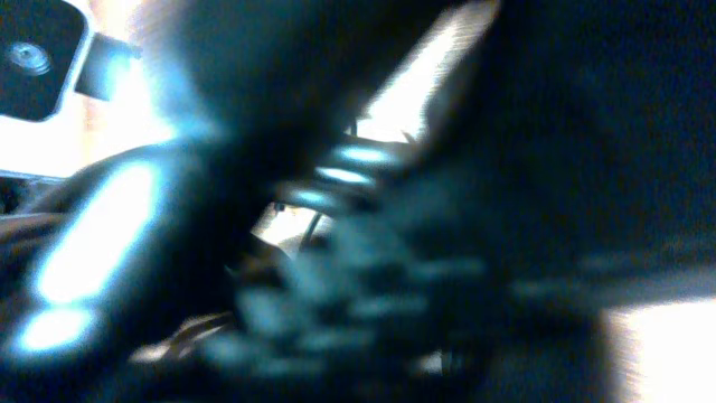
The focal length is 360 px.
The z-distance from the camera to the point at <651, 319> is 0.22 meters.
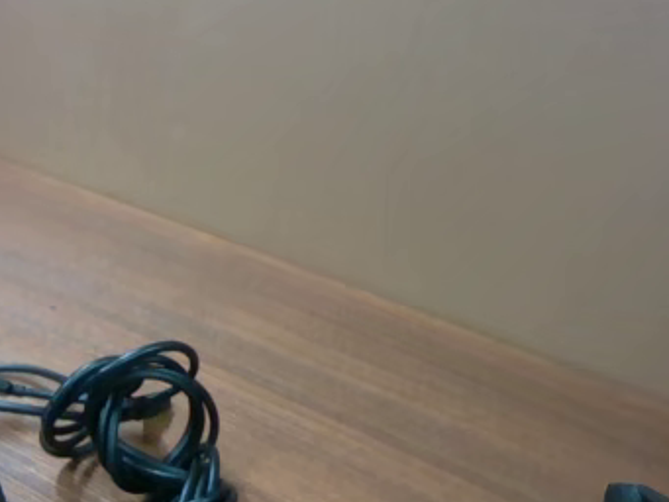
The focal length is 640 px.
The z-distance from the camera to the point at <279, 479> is 0.38 meters.
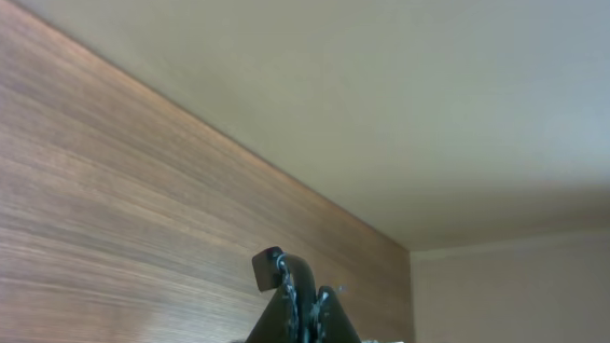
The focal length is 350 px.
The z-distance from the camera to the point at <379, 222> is 0.85 meters.
